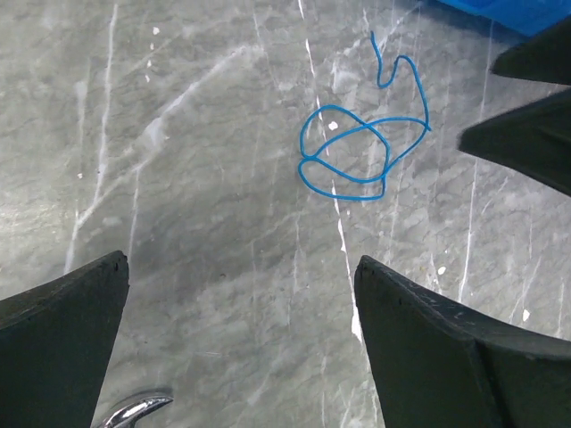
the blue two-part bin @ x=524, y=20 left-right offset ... right: 21.2 cm
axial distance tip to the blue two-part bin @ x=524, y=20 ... 22.7 cm
